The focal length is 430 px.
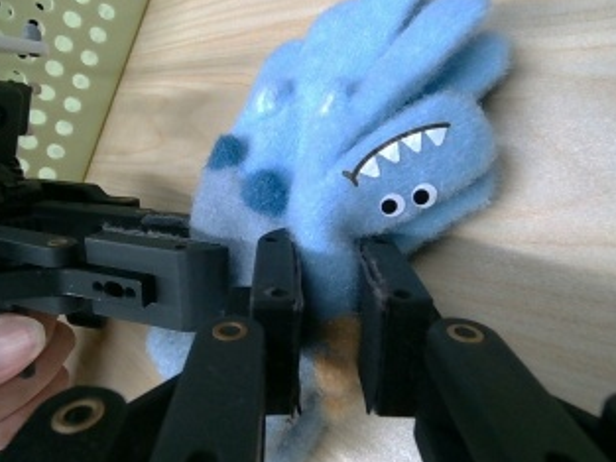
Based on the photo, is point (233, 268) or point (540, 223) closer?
point (540, 223)

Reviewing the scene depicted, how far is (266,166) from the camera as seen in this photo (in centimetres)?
11.9

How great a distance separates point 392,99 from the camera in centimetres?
8.5

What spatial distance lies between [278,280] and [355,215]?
22 mm

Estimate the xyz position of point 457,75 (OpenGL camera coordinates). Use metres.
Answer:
(0.030, 0.031, -0.088)

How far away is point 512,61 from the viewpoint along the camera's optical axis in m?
0.10

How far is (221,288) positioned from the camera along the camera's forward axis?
0.377ft

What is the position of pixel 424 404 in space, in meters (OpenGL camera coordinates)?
(0.018, -0.028, -0.069)

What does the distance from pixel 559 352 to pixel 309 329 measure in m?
0.05

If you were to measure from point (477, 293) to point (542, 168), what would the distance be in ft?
0.10

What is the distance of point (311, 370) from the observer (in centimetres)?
8.8

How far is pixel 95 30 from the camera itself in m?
0.25

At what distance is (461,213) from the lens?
9.1 centimetres

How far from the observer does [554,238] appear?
92 mm

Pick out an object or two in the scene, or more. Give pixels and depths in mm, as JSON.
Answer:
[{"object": "glove", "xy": [355, 164], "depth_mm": 84}]

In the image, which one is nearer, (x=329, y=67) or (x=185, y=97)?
(x=329, y=67)

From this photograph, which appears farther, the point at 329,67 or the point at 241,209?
the point at 241,209

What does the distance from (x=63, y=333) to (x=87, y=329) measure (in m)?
0.05
